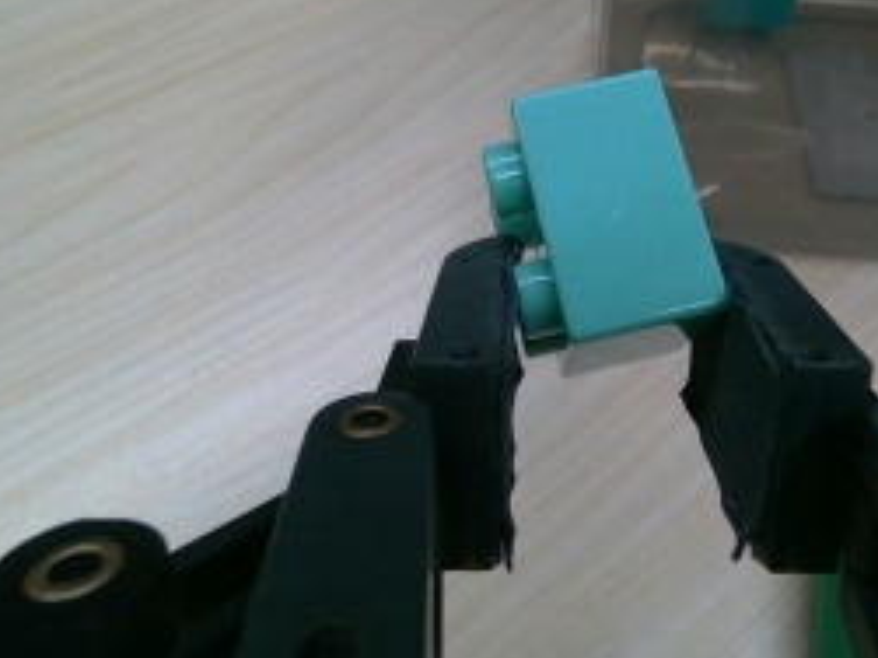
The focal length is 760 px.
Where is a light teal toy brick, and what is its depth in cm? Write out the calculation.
Location: (613, 225)
Opposite edges: (565, 88), (631, 331)
Size in pixels = sqrt((631 - 565)^2 + (331 - 88)^2) = 252 px
Actual size: about 3.2 cm
Depth = focal length * actual size / size in pixels = 760 * 3.2 / 252 = 9.7 cm
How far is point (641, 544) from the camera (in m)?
0.191
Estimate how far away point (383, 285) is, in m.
0.227
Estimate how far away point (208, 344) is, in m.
0.214
